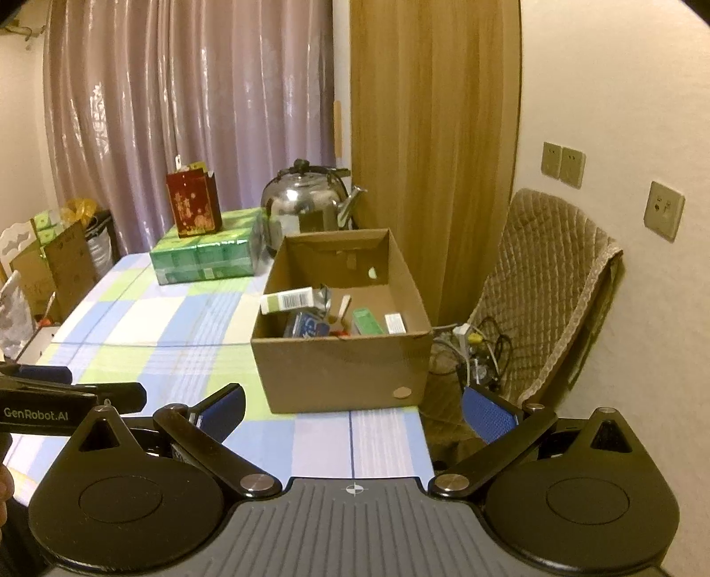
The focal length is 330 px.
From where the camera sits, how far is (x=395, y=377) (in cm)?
40.2

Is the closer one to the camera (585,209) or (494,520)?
(494,520)

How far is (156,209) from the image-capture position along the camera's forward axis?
5.025ft

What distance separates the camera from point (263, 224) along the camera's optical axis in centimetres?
79.7

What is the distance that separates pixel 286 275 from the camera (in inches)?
24.72

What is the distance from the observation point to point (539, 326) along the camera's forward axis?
71.4cm

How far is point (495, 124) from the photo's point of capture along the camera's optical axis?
789 mm

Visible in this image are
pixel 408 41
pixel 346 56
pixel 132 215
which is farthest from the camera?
pixel 132 215

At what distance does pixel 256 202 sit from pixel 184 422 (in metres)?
1.769

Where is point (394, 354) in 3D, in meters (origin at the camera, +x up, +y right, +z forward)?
(-0.054, 0.048, 0.381)

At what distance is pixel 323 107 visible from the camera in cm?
141.0

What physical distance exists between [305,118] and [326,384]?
4.798 feet

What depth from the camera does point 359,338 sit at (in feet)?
1.199

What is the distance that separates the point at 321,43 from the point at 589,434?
5.722ft

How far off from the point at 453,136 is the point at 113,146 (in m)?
1.742

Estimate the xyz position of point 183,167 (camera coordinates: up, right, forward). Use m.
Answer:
(0.331, -0.403, 0.667)

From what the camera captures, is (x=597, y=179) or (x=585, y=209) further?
(x=585, y=209)

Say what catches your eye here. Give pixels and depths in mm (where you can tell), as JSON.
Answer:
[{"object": "steel kettle", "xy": [306, 200], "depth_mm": 748}, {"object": "padded chair", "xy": [546, 289], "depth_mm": 691}, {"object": "green wrapped pack", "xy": [207, 255], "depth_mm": 712}, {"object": "barcode", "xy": [289, 301], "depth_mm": 417}, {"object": "blue pack", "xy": [306, 329]}, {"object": "red carton", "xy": [193, 207], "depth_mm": 698}]
